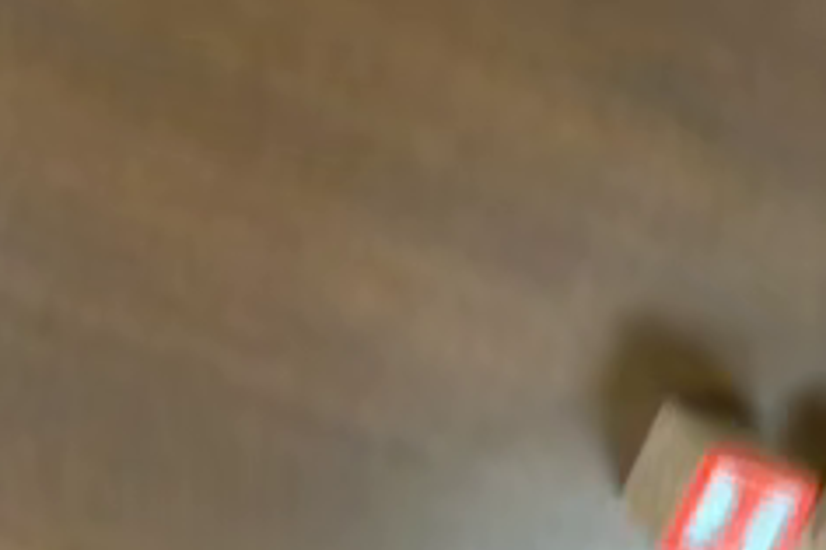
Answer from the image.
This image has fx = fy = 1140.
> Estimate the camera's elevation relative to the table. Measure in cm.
roughly 26.9 cm
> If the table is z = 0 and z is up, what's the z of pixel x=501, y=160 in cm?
roughly 0.0 cm
